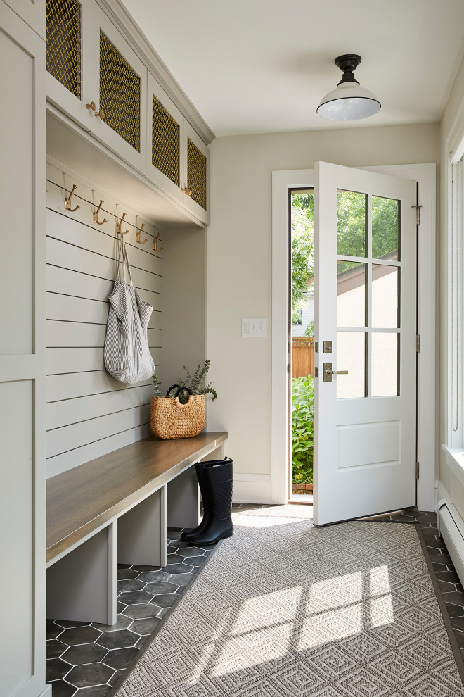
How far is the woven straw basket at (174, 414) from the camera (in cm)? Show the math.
Opposite edges: (150, 417), (205, 417)
Physical span ≈ 33.2 cm
Apparent span = 205 - 150 = 55 px
Focal length ≈ 560 px
Distance = focal length * physical span / apparent span = 560 * 33.2 / 55 = 338.0 cm
